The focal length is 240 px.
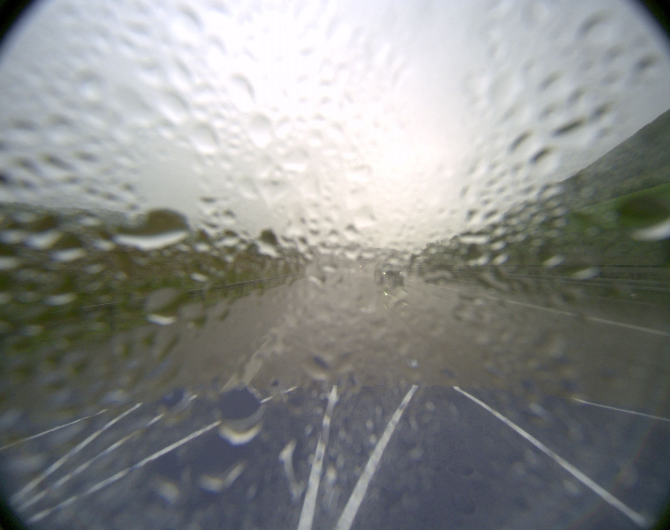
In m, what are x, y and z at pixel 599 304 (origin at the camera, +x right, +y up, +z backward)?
(10.07, -1.39, -9.02)

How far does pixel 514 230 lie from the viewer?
52.0 metres

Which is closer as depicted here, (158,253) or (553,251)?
(158,253)

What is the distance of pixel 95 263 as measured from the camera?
39.2ft

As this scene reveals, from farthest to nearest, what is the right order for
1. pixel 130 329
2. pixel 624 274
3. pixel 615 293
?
pixel 615 293 > pixel 624 274 > pixel 130 329

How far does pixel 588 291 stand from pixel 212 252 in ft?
97.3

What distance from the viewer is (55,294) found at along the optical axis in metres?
8.57

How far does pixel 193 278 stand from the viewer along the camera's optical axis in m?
16.6

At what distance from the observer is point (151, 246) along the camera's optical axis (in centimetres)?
1841

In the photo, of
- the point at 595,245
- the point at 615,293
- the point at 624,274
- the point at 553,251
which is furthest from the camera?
the point at 553,251

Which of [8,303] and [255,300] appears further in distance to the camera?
[255,300]

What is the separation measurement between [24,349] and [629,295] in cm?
1779

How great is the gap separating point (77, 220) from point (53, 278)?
14238 millimetres

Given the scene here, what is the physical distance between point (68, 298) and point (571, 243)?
164ft

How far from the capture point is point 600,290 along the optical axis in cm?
929

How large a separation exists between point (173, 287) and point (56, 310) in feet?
18.7

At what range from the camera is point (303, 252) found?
75637 mm

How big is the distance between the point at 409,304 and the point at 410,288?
5626 millimetres

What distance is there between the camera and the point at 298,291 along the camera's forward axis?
15464 millimetres

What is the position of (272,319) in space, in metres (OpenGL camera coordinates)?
(-2.07, -1.67, -7.61)

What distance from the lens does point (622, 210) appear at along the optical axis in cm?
2918

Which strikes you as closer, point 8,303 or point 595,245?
point 8,303

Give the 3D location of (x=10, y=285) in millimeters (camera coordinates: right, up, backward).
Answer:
(-10899, -601, -7862)
